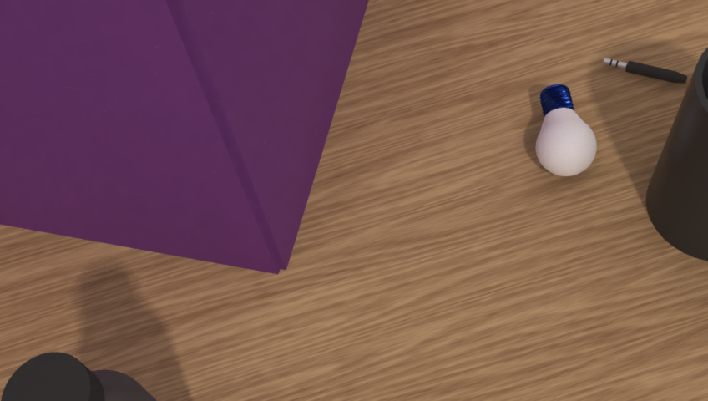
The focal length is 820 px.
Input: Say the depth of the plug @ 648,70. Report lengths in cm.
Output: 47.1 centimetres
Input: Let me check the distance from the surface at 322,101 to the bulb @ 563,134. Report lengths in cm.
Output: 13.2 centimetres
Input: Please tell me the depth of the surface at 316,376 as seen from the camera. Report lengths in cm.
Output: 40.4 centimetres
